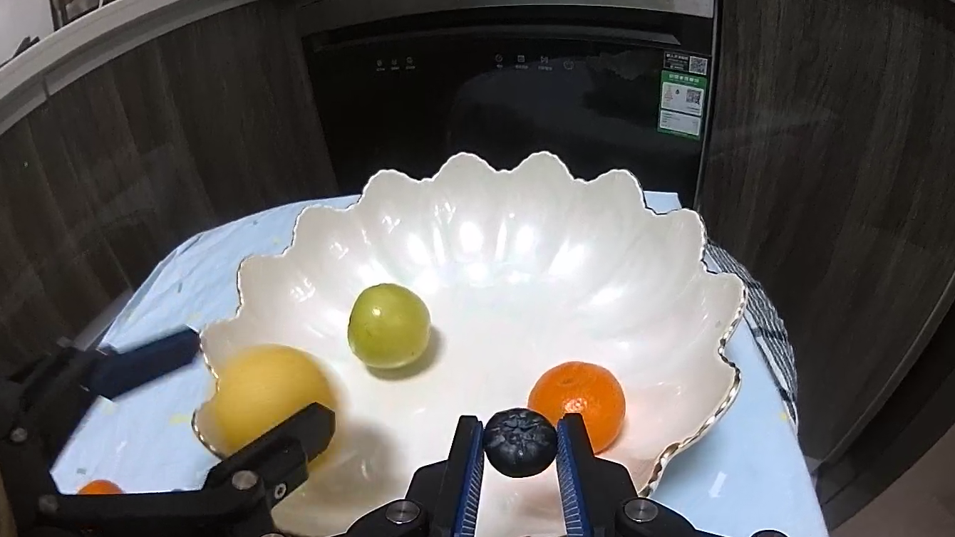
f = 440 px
If they were matching objects, which would take up more pixels in this wrist-camera shot, the dark blueberry or the small orange fruit located at [584, 389]? Format: JSON

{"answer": "the dark blueberry"}

If the small orange fruit located at [584, 389] should be pushed toward the green grape located at [387, 331], do the fingers go on its right or left side in the camera image? Format: JSON

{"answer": "right"}

After turning the printed photo 180 degrees, which side of the small orange fruit located at [584, 389] is the green grape located at [387, 331] on, right or left? Format: JSON

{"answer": "right"}

